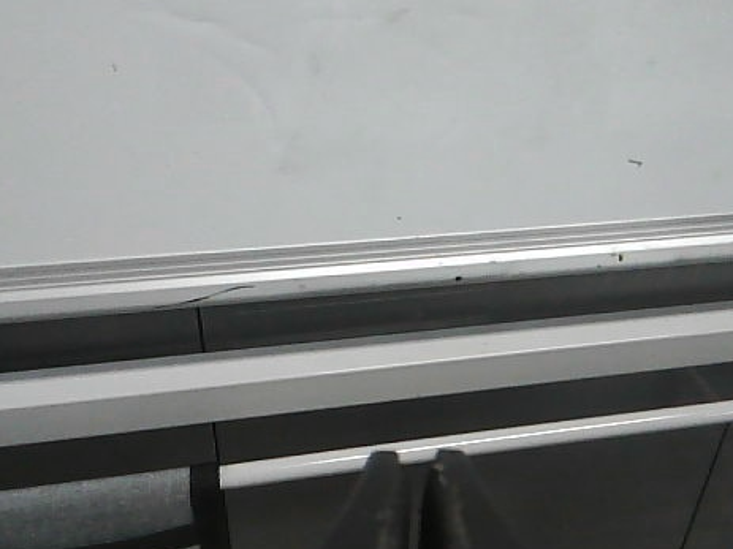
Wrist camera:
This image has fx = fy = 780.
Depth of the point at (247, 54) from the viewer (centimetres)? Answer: It's roughly 23 centimeters from the lens.
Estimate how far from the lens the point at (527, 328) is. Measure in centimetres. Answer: The point at (527, 328) sits about 32 centimeters away.
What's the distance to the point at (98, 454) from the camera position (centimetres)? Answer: Close to 32 centimeters.
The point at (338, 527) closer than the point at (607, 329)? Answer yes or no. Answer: yes
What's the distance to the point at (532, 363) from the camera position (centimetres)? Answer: About 32 centimeters.
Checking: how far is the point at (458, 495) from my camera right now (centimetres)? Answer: 10 centimeters or so.
